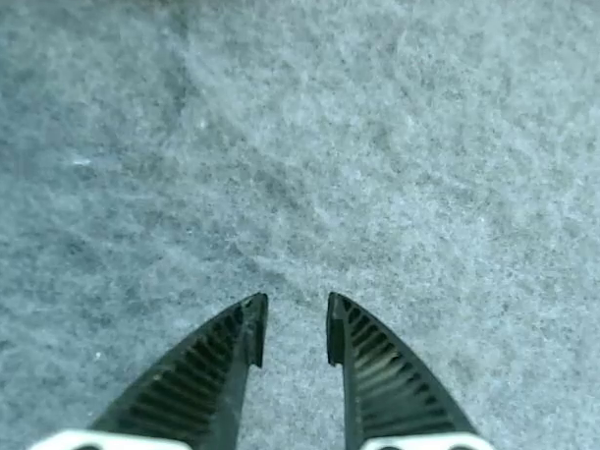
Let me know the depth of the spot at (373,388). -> around 8.7 cm
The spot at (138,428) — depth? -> around 7.7 cm
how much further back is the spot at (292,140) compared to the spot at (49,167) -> around 2.1 cm
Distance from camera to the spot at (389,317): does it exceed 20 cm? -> no
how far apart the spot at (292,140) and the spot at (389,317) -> around 6.9 cm
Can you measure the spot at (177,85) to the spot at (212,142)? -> around 2.1 cm
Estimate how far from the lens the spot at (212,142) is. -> around 14.2 cm
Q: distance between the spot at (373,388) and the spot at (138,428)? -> around 4.3 cm
